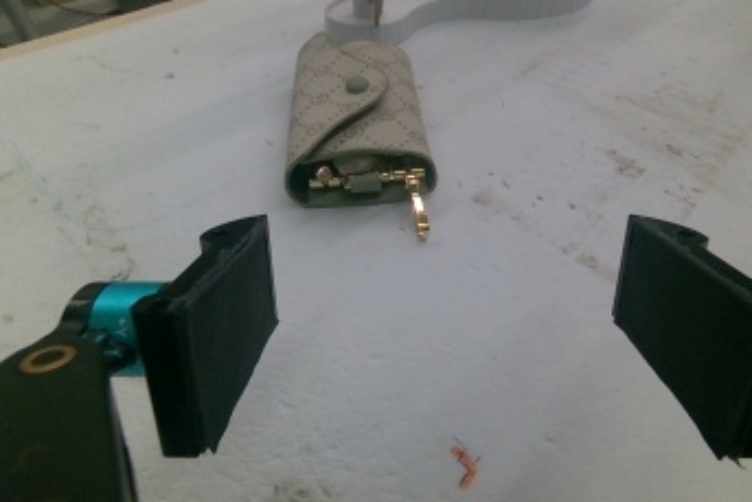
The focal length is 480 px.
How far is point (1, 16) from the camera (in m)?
1.514
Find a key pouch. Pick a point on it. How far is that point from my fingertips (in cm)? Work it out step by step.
Where the fingertips would meet: pixel (444, 270), depth ≈ 11.4 cm
Key pouch: pixel (360, 161), depth ≈ 19.5 cm
Ahead = object depth - fingertip depth = 19.5 - 11.4 = 8.1 cm
Right of the fingertips ≈ -2.7 cm
Down from the fingertips ≈ -3.9 cm
Total distance = √(ahead² + right² + down²) = √(8.1² + (-2.7)² + (-3.9)²) = 9.4 cm
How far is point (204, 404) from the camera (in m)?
0.073
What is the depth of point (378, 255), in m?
0.185
